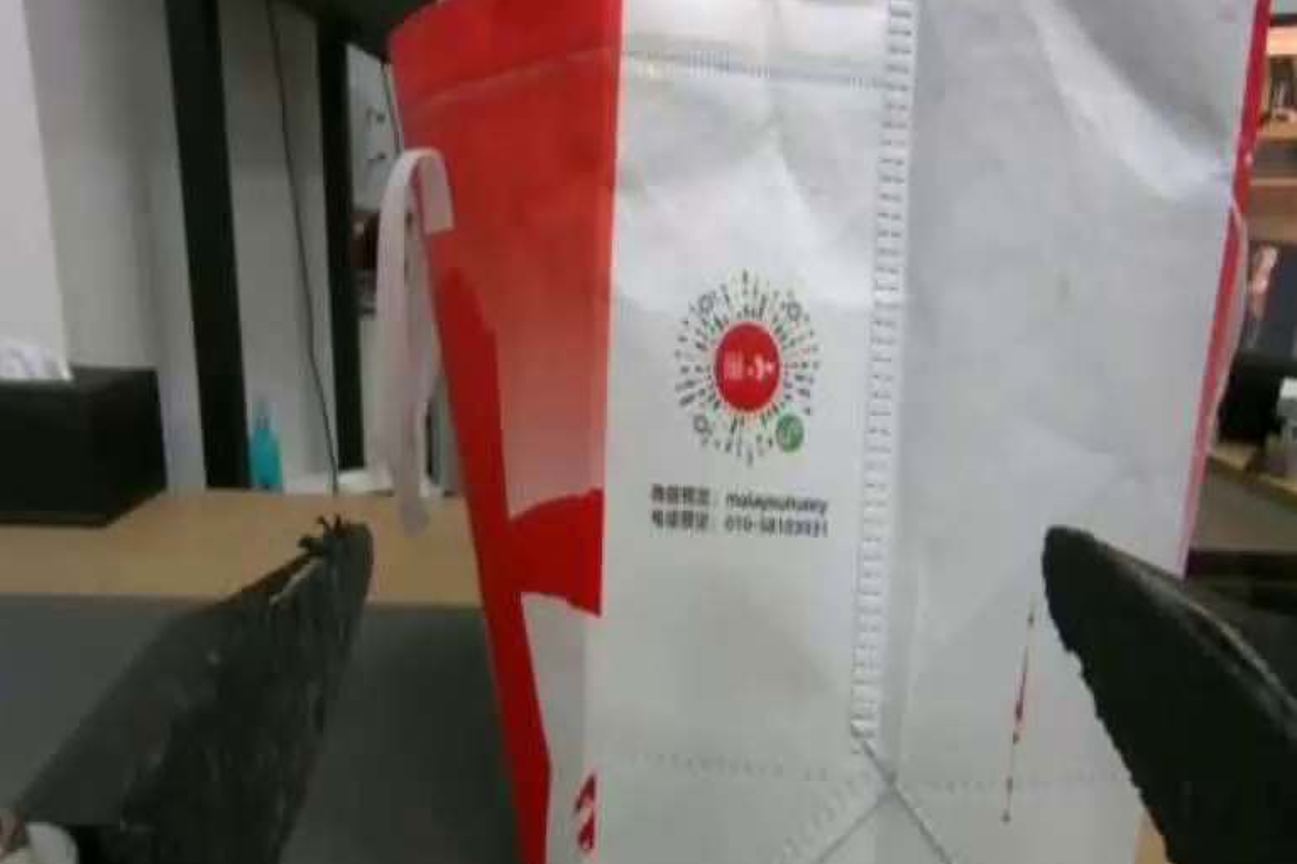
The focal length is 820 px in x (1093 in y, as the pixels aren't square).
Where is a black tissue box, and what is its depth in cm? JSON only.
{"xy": [5, 442], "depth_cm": 72.2}
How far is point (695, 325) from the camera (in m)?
0.260
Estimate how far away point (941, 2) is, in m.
0.255
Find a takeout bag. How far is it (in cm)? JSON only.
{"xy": [834, 503], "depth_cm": 26.5}
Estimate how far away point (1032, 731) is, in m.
0.278
